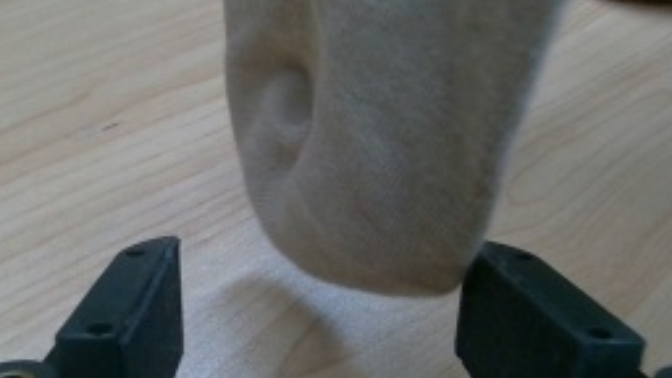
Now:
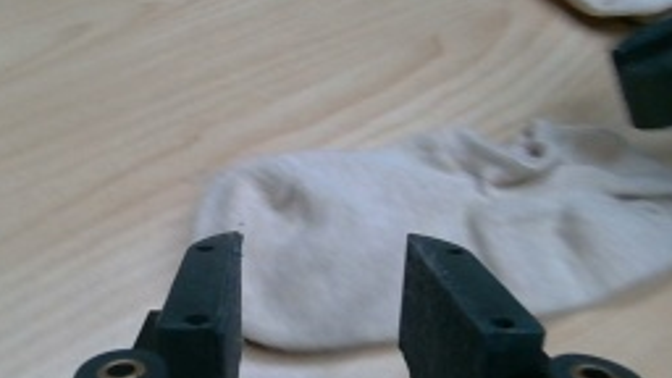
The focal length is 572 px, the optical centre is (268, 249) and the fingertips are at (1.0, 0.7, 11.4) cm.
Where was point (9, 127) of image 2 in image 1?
out of view
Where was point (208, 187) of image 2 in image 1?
[94, 145]
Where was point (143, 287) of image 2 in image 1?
[7, 241]
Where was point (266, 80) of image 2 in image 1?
[166, 37]
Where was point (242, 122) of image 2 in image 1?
[136, 78]
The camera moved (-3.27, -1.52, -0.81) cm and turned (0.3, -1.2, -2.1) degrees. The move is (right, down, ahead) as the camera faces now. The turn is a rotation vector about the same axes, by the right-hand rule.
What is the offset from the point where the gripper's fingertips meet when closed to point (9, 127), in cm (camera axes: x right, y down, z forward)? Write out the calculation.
Match in image 1: out of view, so can't triangulate
Depth by eye ≈ 21.4 cm
Right of the camera = (x − centre x) × depth / focal length = (9 − 268) × 21.4 / 572 = -9.7 cm
Down from the camera = (y − centre y) × depth / focal length = (127 − 249) × 21.4 / 572 = -4.6 cm
From the fingertips = (right, down, depth) − fingertips = (-9.7, -4.6, 21.4) − (1.0, 0.7, 11.4) = (-10.7, -5.3, 10.0) cm
Between the fingers? no
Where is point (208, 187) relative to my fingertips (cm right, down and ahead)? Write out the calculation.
Match in image 1: (94, 145)
Lens distortion: small
With the camera's turn undone = (94, 145) rotated by (-0.3, 1.2, 2.1) degrees = (111, 143)
Parallax in x = 111 − 208 = -97 px
Pixels from centre = 111 − 268 = -157 px
Depth = (focal length × move right − pixels from centre × move ahead) / parallax = (572 × (-3.27) − (-157) × (-0.81)) / (-97) = (-1870.44 − 127.17) / (-97) = -1997.61 / (-97) = 20.6 cm
Right of the camera = (x − centre x) × depth / focal length = (208 − 268) × 20.6 / 572 = -2.2 cm
Down from the camera = (y − centre y) × depth / focal length = (187 − 249) × 20.6 / 572 = -2.2 cm
From the fingertips = (right, down, depth) − fingertips = (-2.2, -2.2, 20.6) − (1.0, 0.7, 11.4) = (-3.2, -2.9, 9.2) cm
Between the fingers? no
